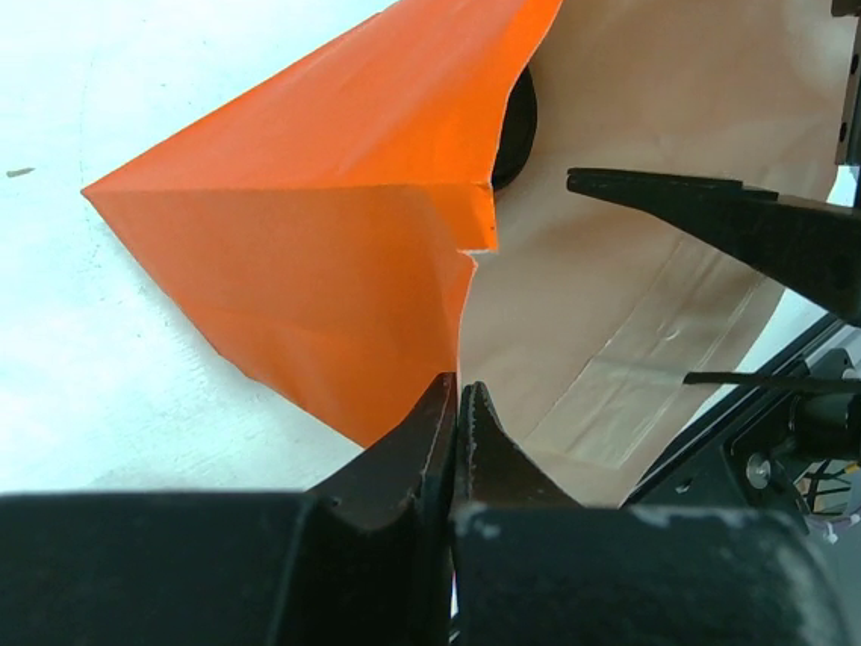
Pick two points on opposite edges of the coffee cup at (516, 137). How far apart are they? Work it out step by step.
Physical size ≈ 5.8 cm
Endpoints: (506, 186), (531, 74)
Apparent size = √((531 - 506)² + (186 - 74)²) = 115 px
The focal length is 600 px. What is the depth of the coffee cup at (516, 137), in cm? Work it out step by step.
Depth = focal length × physical size / apparent size = 600 × 5.8 / 115 = 30.3 cm
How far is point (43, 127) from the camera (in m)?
0.32
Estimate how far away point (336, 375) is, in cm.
17.9
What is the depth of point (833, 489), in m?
0.56
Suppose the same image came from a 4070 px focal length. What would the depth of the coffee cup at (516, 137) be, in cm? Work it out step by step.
Depth = focal length × physical size / apparent size = 4070 × 5.8 / 115 = 205.3 cm
